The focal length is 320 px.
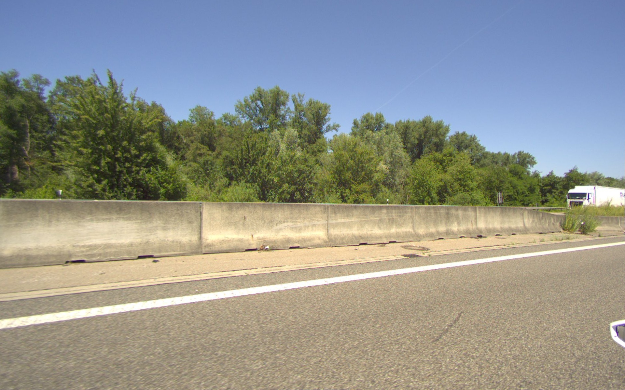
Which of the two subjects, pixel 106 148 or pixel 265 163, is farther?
pixel 265 163

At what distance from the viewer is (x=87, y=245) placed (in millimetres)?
6325

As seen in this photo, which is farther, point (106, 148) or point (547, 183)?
point (547, 183)

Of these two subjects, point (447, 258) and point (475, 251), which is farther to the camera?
point (475, 251)

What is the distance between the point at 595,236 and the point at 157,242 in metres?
16.8

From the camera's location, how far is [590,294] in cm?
514

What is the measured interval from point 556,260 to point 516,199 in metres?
69.2

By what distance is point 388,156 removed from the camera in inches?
1887

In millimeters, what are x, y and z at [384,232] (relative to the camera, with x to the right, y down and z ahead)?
(2249, 1101, 10291)

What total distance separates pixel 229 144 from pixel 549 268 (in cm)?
5972

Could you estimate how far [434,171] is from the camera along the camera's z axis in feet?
140

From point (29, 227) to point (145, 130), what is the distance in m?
20.8

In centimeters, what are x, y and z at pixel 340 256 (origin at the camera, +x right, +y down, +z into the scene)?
(62, 136, 758)

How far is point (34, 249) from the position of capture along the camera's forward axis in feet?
19.3

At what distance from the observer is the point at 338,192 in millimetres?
38492

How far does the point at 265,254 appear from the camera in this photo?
24.5 ft

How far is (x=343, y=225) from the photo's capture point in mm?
9565

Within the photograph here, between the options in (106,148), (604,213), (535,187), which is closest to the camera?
(604,213)

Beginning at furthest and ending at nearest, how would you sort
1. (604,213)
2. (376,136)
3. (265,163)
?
(376,136) > (265,163) > (604,213)

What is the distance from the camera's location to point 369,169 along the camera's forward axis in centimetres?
4281

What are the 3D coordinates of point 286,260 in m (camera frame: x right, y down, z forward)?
(-0.61, 1.31, 6.91)

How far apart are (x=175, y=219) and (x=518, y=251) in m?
9.18

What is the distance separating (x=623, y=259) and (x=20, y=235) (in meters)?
13.6
